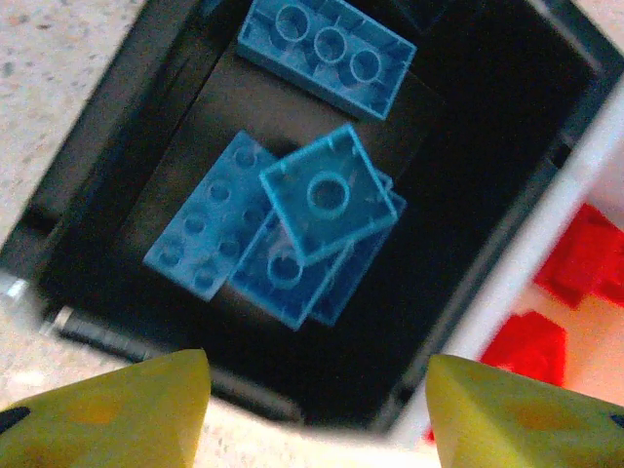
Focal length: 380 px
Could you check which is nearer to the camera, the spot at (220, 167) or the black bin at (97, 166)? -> Pretty sure it's the black bin at (97, 166).
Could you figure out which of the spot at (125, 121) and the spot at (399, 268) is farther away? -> It would be the spot at (399, 268).
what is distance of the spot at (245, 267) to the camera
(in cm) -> 14 cm or so.
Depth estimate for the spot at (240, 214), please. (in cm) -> Approximately 15 cm.
